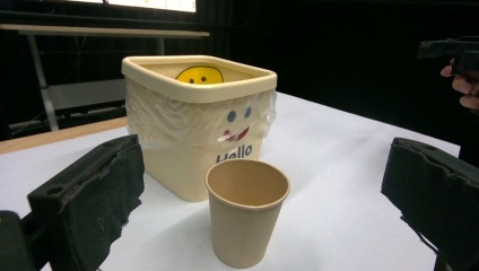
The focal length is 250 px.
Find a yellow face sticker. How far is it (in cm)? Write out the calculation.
Position in the image: (200, 76)
Edges: (179, 75), (221, 75)
Size in pixels = 221 − 179 = 42 px
Actual size ≈ 6.8 cm
Distance = focal length × actual size ÷ size in pixels = 250 × 6.8 ÷ 42 = 40.5 cm
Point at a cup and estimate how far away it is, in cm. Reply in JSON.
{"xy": [246, 183], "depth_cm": 25.7}
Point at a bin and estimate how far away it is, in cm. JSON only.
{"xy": [201, 97], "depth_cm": 23.8}
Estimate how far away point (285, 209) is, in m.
0.306
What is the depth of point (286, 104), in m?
0.712
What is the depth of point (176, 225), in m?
0.266
